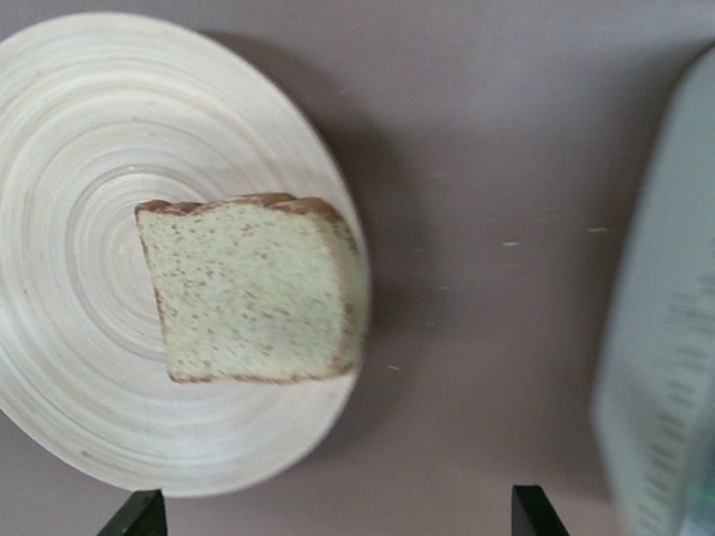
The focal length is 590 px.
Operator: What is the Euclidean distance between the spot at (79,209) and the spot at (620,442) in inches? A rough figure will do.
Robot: ~14 inches
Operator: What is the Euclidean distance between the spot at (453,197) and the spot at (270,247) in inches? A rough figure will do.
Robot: ~4 inches
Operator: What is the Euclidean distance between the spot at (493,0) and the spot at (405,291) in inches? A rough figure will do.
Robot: ~7 inches
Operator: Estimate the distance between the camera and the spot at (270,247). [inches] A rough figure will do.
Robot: ~13 inches
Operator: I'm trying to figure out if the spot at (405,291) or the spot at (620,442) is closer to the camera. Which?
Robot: the spot at (620,442)
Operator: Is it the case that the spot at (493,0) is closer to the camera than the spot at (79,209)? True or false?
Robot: true
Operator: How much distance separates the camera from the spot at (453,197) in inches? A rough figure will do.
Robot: ~13 inches
